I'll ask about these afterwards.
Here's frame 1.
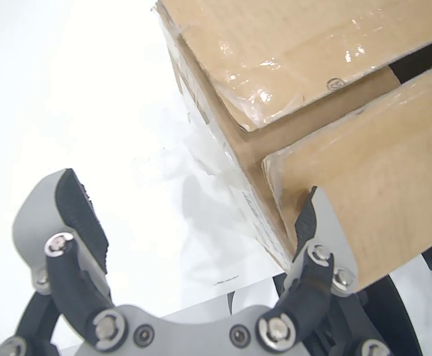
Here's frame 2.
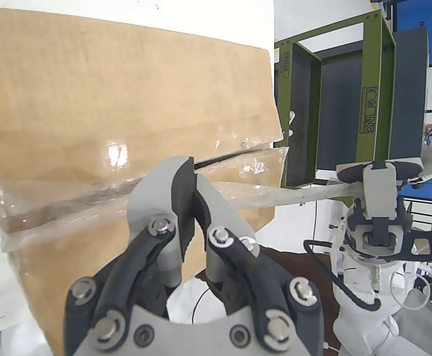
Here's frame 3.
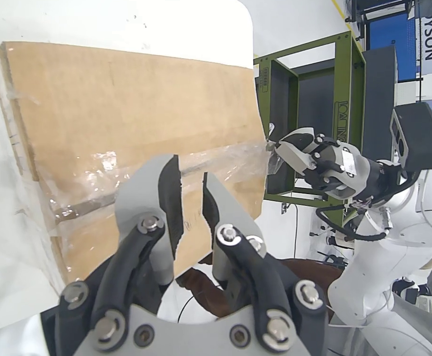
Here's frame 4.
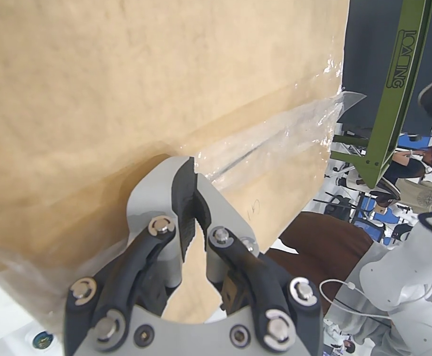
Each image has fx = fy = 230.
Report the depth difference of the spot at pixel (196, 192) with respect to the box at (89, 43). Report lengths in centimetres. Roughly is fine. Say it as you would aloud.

Five centimetres.

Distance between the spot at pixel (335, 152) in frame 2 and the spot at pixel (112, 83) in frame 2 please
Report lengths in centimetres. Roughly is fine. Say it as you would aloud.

One hundred twenty-six centimetres.

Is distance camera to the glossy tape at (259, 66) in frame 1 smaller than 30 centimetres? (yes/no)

Yes.

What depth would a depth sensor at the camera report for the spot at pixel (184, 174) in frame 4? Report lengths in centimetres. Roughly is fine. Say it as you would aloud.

Eleven centimetres.

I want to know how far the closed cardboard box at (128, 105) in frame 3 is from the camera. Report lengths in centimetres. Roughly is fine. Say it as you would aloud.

Twenty centimetres.

